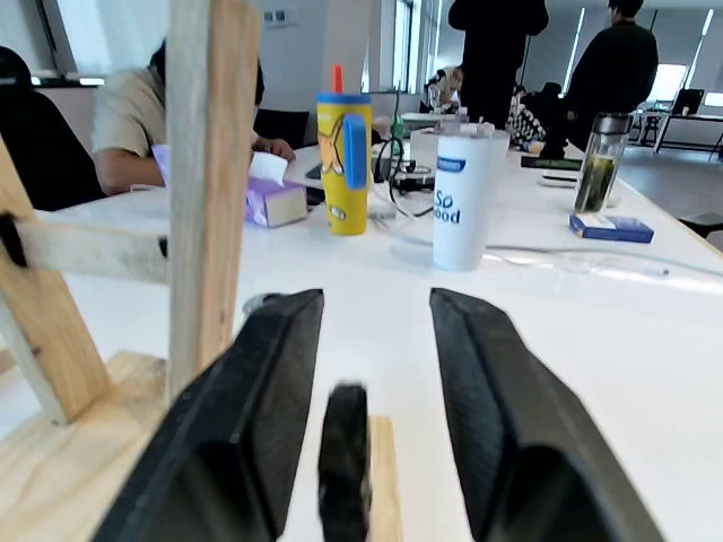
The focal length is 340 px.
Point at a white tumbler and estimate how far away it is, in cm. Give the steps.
Position in the image: (470, 160)
Edges: (462, 270), (474, 135)
Size in the image = √((474 - 462)² + (270 - 135)²) = 136 px
Physical size ≈ 16.8 cm
Distance from the camera = focal length · physical size / size in the image = 340 · 16.8 / 136 = 42.0 cm
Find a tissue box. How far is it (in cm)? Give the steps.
Position in the image: (275, 206)
Edges: (273, 228), (279, 185)
Size in the image = √((279 - 273)² + (228 - 185)²) = 43 px
Physical size ≈ 7.5 cm
Distance from the camera = focal length · physical size / size in the image = 340 · 7.5 / 43 = 59.3 cm
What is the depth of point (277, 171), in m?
0.613
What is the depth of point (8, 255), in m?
0.185
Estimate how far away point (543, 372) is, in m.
0.061
